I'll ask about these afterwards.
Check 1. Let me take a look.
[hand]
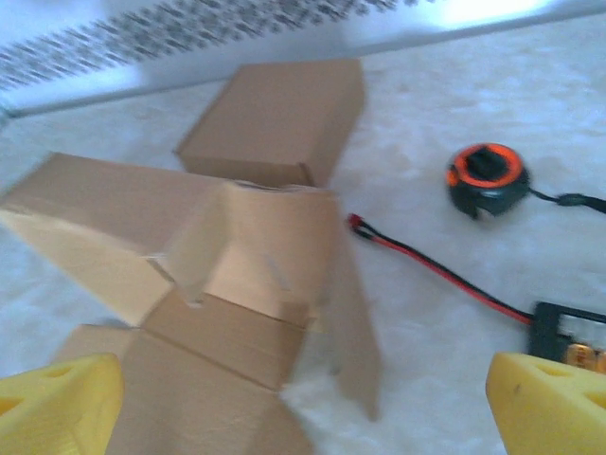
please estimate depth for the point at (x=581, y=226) 264 millimeters
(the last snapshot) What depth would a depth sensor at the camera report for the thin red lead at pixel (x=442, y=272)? 261 millimeters
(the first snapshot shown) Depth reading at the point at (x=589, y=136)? 307 millimeters
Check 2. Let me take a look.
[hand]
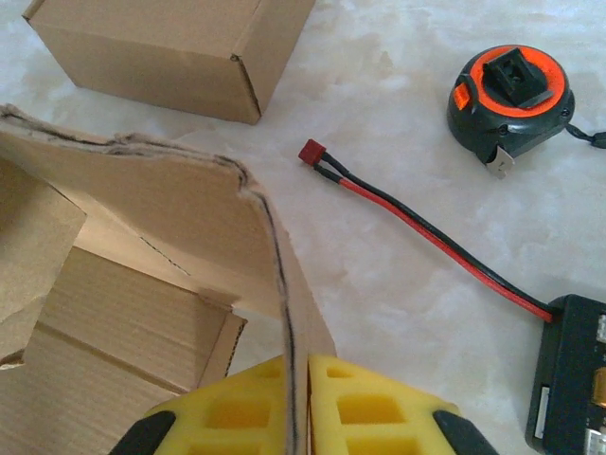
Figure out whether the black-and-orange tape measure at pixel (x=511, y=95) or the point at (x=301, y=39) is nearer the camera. the black-and-orange tape measure at pixel (x=511, y=95)
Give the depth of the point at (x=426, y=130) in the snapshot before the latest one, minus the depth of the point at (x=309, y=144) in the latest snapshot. 148 millimeters
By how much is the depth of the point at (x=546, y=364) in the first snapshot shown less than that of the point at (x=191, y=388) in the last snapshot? 102 millimeters
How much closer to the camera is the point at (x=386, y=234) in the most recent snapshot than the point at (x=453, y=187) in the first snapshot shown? 80 millimeters
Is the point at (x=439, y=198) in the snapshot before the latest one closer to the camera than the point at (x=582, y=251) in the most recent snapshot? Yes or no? no
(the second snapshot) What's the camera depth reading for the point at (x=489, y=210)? 199 millimeters
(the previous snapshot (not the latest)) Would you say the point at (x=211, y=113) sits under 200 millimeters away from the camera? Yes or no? no
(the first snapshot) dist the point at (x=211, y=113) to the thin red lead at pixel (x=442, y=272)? 288 millimeters
